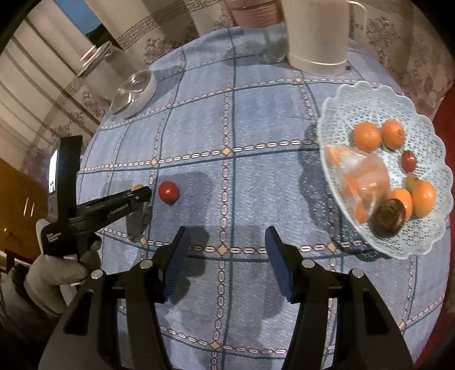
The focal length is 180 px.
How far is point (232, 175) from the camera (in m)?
0.224
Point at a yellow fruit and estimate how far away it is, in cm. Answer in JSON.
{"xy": [138, 186], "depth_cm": 24.8}
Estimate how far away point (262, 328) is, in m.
0.146
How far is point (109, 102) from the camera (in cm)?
38.9
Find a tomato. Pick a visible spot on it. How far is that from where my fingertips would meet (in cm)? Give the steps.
Where the fingertips would meet: at (227, 234), depth ≈ 12.9 cm
Tomato: at (169, 191), depth ≈ 22.5 cm
Forward = object depth - fingertip depth = 22.5 - 12.9 = 9.6 cm
Right of the fingertips ≈ -7.6 cm
Down from the fingertips ≈ -2.9 cm
Distance = √(forward² + right² + down²) = √(9.6² + (-7.6)² + (-2.9)²) = 12.6 cm
